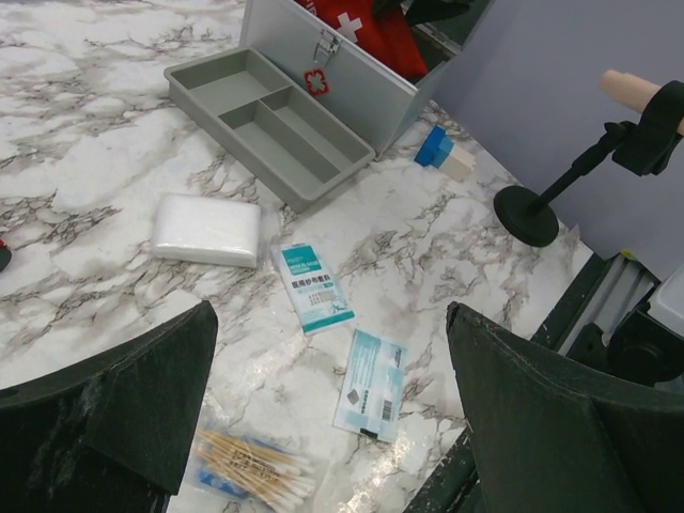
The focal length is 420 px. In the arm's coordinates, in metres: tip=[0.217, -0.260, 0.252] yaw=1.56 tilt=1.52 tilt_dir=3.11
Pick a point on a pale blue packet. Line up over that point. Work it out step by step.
Pale blue packet: pixel (369, 405)
Spot straight below the gripper: (230, 451)
Offset right in the image: about 0.120 m
Offset up in the image: about 0.051 m
Image right, in the arm's axes = (cos(yaw), sin(yaw)) = (cos(1.56), sin(1.56)) = (0.011, 1.000)
Image up, in the arm's axes = (-sin(yaw), cos(yaw)) = (-1.000, 0.011)
Move = offset right * image right + offset up * image up = 0.120 * (0.011, 1.000) + 0.051 * (-1.000, 0.011) = (-0.050, 0.121) m
Target = tip + move = (0.217, -0.260) + (-0.050, 0.121) = (0.167, -0.139) m
Distance to move = sqrt((-0.050)^2 + 0.121^2) = 0.131 m
Lined up already (within 0.02 m)? 0.131 >= 0.02, so no
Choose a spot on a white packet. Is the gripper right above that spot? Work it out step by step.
White packet: pixel (314, 291)
Spot straight below the gripper: (230, 451)
Offset right in the image: about 0.060 m
Offset up in the image: about 0.160 m
Image right, in the arm's axes = (cos(yaw), sin(yaw)) = (cos(1.56), sin(1.56)) = (0.011, 1.000)
Image up, in the arm's axes = (-sin(yaw), cos(yaw)) = (-1.000, 0.011)
Move = offset right * image right + offset up * image up = 0.060 * (0.011, 1.000) + 0.160 * (-1.000, 0.011) = (-0.159, 0.062) m
Target = tip + move = (0.217, -0.260) + (-0.159, 0.062) = (0.058, -0.198) m
Distance to move = sqrt((-0.159)^2 + 0.062^2) = 0.171 m
Lined up (within 0.02 m)? 0.171 >= 0.02, so no
